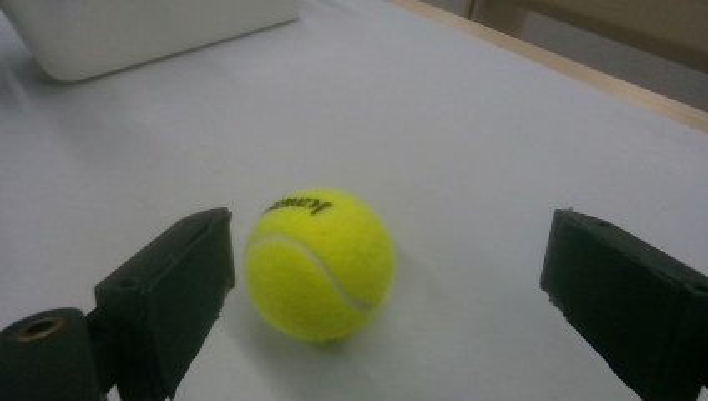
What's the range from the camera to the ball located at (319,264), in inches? Approximately 5.4 inches
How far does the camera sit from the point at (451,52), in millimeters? Approximately 402 millimeters
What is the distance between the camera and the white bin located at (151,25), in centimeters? Approximately 32.1 centimeters
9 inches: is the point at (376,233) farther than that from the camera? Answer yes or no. No
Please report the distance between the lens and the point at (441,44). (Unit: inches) Approximately 16.4 inches
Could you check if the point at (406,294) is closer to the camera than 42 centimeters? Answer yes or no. Yes
